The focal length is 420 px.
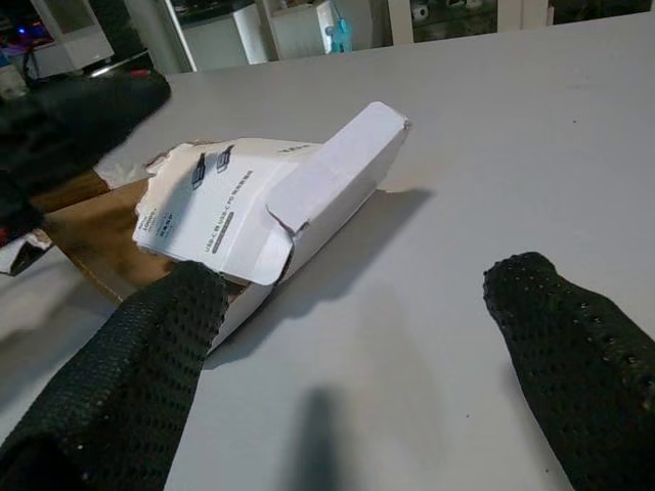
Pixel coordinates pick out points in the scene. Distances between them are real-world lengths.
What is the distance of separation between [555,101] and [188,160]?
259mm

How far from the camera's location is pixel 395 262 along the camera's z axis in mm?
197

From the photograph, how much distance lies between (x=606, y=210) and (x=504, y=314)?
137 mm

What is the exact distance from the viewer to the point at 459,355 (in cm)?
14.6

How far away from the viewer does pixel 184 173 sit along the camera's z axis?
0.22m

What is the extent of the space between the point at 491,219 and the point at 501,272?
123 millimetres

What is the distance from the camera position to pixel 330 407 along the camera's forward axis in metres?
0.14

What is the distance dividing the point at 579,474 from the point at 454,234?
0.14 metres

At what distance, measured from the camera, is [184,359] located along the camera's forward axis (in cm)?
7.9

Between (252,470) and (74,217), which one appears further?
(74,217)

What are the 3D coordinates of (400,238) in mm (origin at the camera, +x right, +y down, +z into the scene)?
(37, -1, 211)

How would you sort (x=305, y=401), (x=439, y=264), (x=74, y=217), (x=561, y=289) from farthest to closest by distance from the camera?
1. (x=74, y=217)
2. (x=439, y=264)
3. (x=305, y=401)
4. (x=561, y=289)

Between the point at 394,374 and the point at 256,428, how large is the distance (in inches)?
2.05

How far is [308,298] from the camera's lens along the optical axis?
0.630ft

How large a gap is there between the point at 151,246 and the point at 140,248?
0.044ft

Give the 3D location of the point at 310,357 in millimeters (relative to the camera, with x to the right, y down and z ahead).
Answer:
(-7, 47, 162)

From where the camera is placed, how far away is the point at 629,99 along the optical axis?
271mm

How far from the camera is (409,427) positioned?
12.9cm

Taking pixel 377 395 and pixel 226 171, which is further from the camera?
pixel 226 171

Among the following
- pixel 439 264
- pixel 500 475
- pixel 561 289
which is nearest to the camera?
pixel 561 289

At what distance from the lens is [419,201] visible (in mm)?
234

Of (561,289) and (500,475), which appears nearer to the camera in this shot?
(561,289)

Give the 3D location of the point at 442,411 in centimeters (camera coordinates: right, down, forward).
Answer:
(3.7, 5.5, 13.1)
